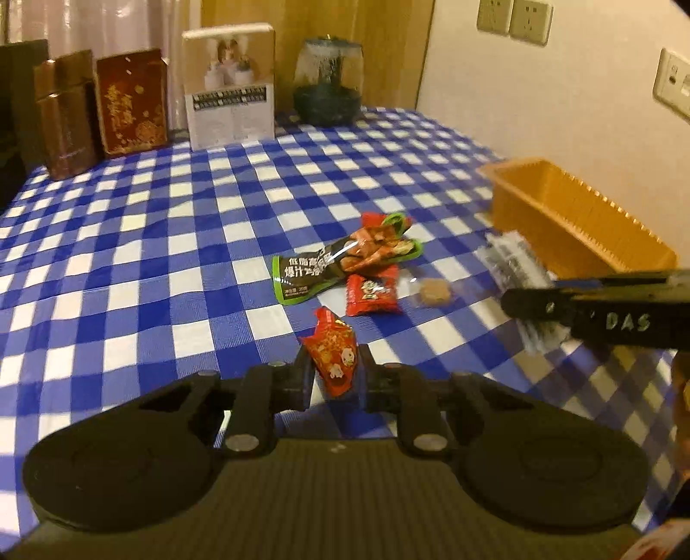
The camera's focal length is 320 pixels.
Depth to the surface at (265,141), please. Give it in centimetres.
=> 45.9
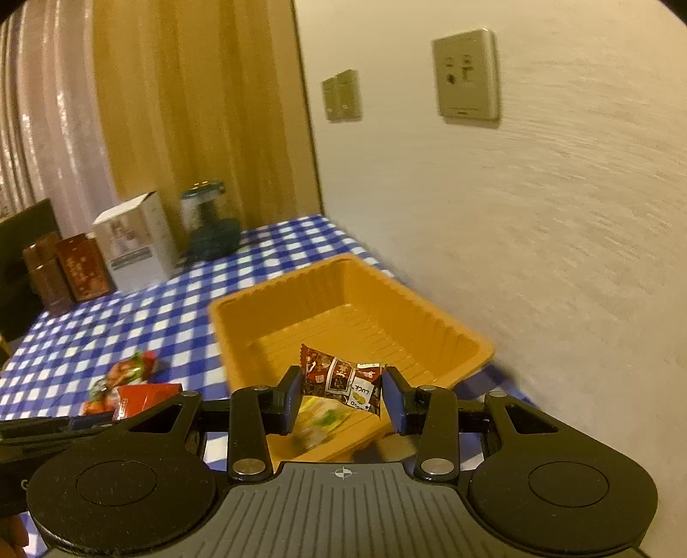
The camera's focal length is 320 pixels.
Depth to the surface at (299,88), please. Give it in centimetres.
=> 65.6
